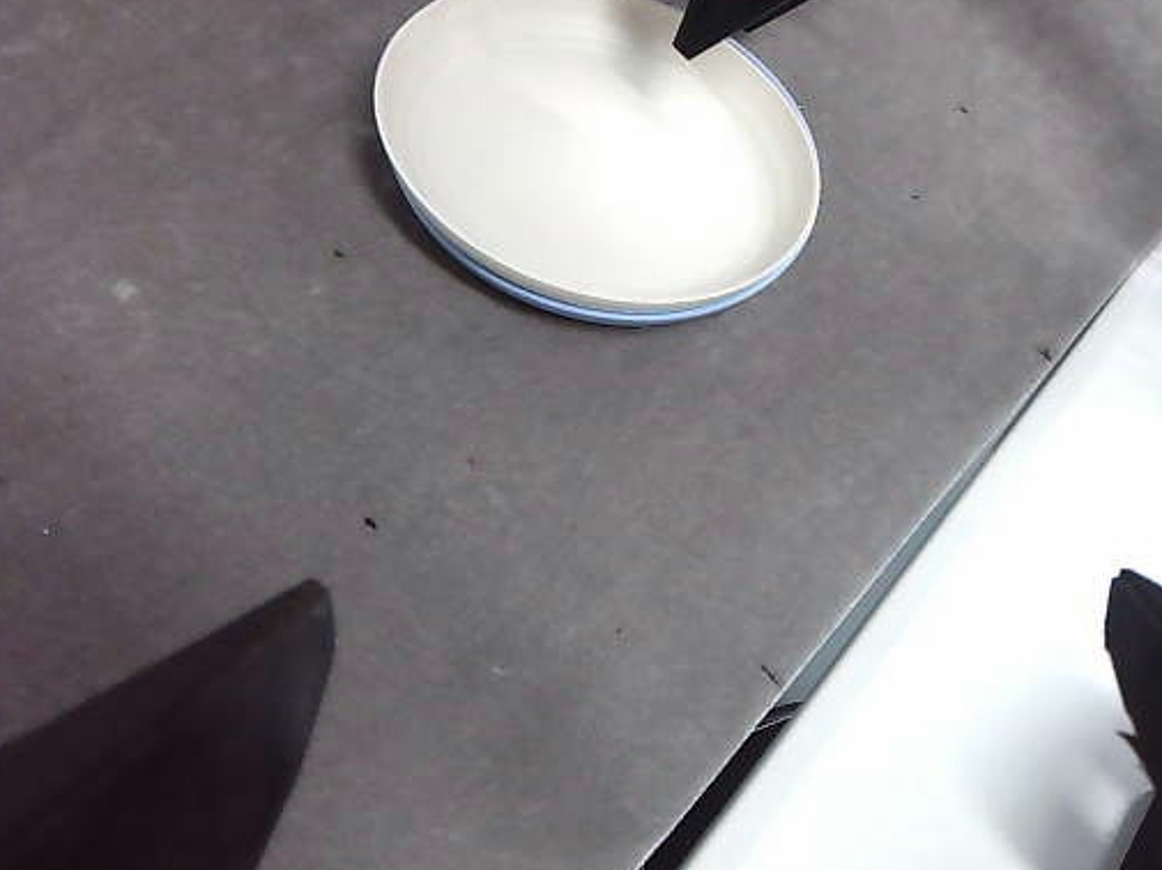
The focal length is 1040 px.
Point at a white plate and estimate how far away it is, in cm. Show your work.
Location: (627, 178)
Opposite edges: (376, 82), (815, 213)
Size in the image = sqrt((815 - 376)^2 + (213 - 82)^2) = 458 px
Physical size: about 20.3 cm
Depth = focal length * physical size / size in the image = 1040 * 20.3 / 458 = 46.1 cm
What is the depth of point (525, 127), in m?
0.492
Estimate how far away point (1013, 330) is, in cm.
51.5
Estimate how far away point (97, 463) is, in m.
0.369
